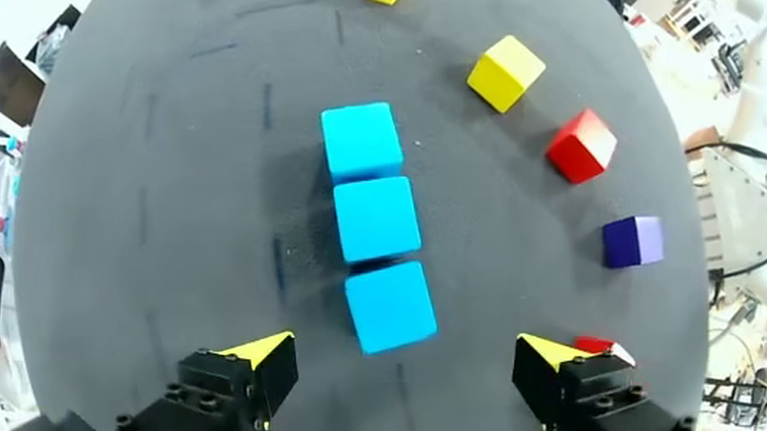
1. How wide should I open the fingers to get around the blue cube at <388, 299>?
about 1.2 inches
2. Looking at this photo, what's the depth of the blue cube at <388, 299>?
about 4.3 inches
3. Estimate the camera's range to the purple cube at <635, 243>.
about 5.5 inches
